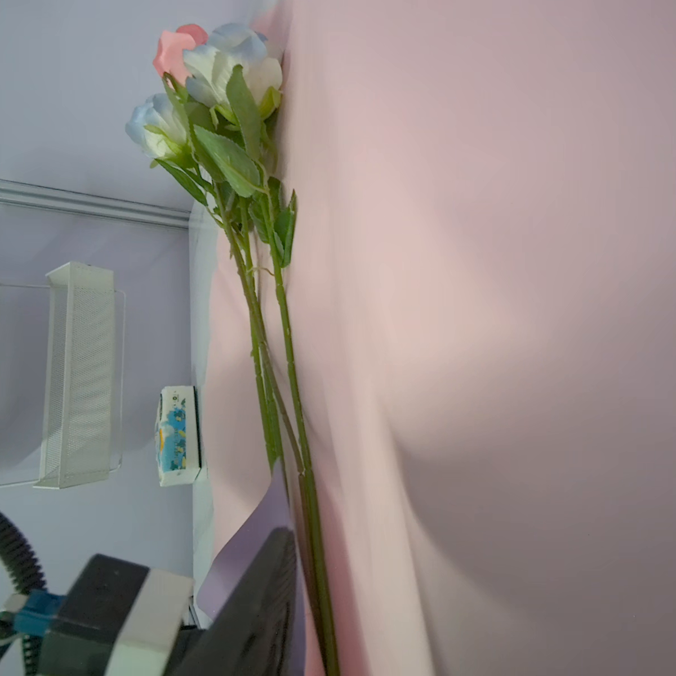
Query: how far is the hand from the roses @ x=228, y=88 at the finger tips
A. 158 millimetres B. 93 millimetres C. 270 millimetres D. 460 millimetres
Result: C
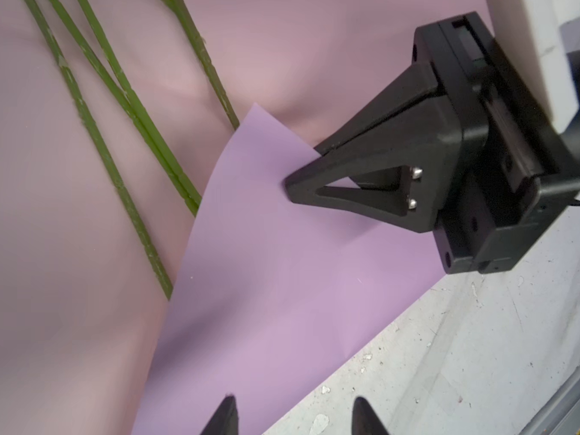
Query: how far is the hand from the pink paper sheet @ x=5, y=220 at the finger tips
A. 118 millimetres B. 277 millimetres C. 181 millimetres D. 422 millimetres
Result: C
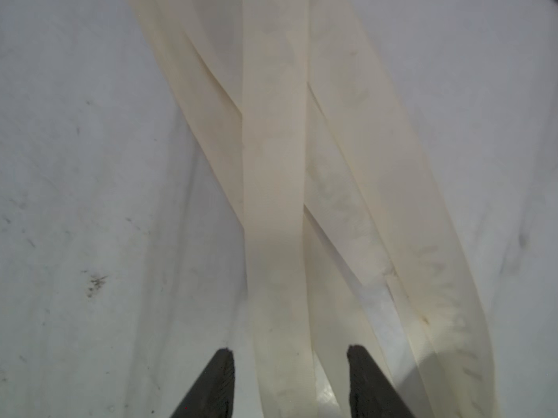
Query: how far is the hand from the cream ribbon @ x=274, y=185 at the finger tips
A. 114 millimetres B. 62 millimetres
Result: B
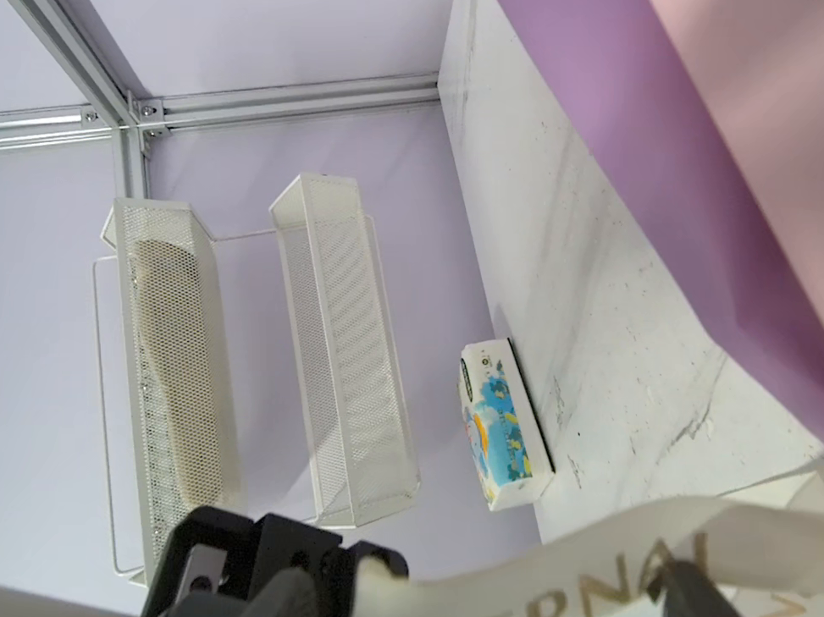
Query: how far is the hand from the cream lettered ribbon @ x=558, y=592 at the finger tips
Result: 14 millimetres
